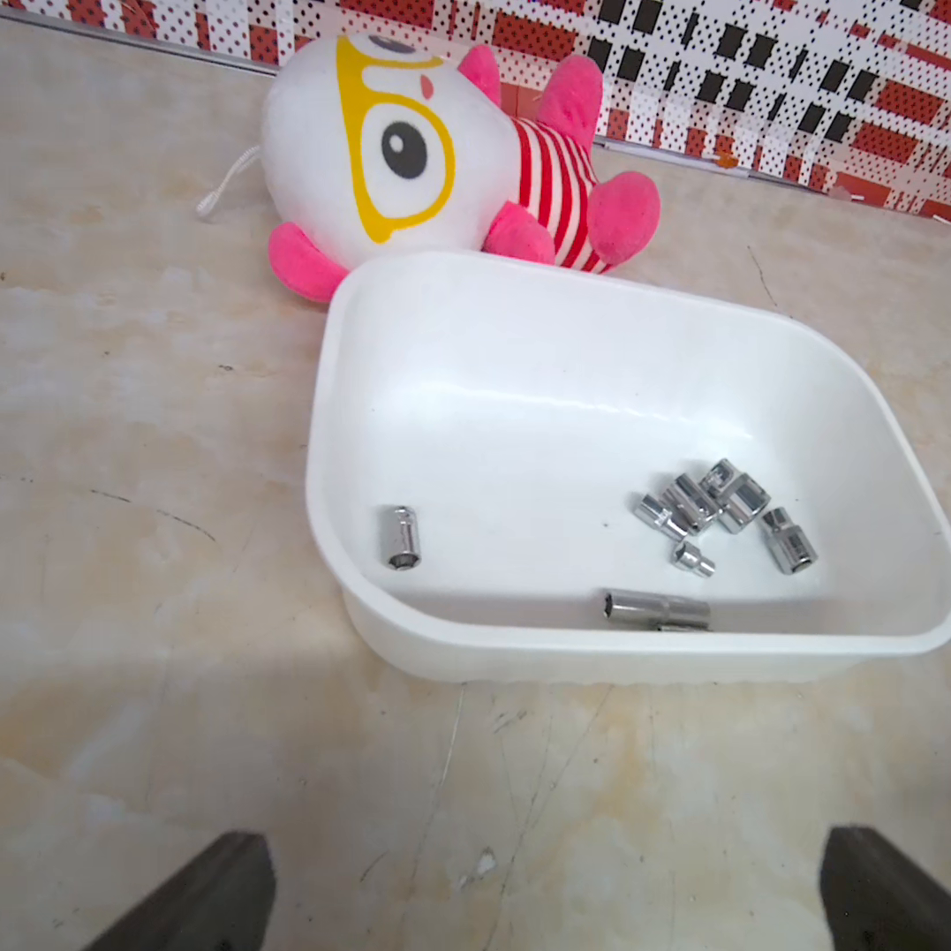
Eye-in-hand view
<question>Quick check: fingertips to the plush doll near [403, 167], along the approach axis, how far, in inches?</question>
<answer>9.5 in</answer>
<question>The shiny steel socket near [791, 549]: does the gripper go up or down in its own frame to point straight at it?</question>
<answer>down</answer>
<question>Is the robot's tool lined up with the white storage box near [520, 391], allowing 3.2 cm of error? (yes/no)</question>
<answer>yes</answer>
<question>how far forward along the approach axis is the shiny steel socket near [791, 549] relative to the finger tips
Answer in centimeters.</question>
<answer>18.7 cm</answer>
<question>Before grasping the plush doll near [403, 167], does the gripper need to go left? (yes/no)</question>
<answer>yes</answer>
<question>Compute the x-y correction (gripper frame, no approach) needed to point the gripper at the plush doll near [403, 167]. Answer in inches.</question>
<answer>2.4 in left, 4.0 in up</answer>
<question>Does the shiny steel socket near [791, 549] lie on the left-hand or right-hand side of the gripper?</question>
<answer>right</answer>
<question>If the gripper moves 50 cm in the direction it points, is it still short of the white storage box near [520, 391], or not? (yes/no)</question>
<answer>no</answer>
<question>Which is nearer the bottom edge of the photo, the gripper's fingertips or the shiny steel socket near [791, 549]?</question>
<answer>the gripper's fingertips</answer>
